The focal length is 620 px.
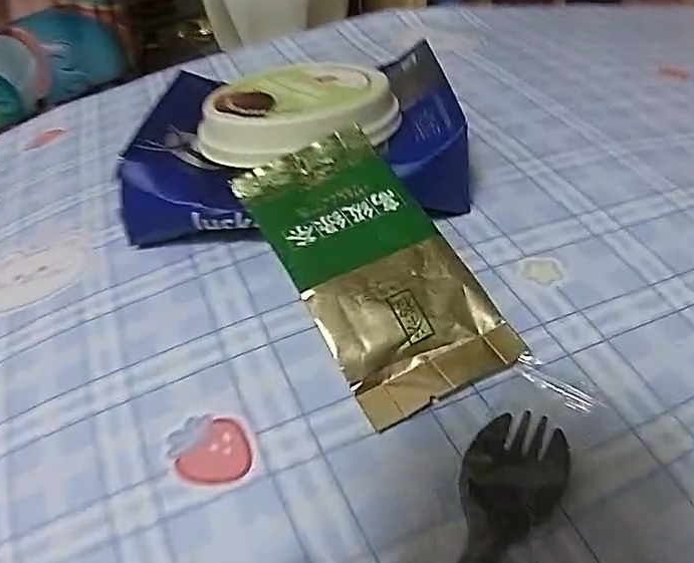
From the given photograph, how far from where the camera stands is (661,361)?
0.618 ft

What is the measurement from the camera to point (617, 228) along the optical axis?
0.813 feet

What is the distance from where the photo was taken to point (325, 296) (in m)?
0.197

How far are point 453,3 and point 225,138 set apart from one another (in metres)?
0.400

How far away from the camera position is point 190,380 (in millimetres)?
204

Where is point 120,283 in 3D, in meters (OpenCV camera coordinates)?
(-0.097, -0.003, 0.252)

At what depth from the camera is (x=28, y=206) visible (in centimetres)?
32.4

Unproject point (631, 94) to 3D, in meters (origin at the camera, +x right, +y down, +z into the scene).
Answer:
(0.177, -0.130, 0.361)

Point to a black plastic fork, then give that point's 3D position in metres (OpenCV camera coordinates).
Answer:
(482, 535), at (0.035, 0.066, 0.149)

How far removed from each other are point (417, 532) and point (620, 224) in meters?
0.168

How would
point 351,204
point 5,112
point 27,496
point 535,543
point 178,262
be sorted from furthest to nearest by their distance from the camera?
point 5,112
point 178,262
point 351,204
point 27,496
point 535,543

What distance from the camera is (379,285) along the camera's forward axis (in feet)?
0.656

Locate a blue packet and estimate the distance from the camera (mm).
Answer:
[437, 144], 242 mm

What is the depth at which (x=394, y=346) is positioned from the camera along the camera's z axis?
7.50 inches

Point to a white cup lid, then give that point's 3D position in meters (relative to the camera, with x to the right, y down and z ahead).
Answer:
[291, 108], at (-0.024, -0.071, 0.247)

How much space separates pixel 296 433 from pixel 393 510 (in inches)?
1.57

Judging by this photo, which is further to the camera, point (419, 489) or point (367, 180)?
point (367, 180)

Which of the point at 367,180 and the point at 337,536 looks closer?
the point at 337,536

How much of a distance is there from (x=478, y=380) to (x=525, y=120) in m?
0.195

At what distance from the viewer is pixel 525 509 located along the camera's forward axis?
0.503 feet
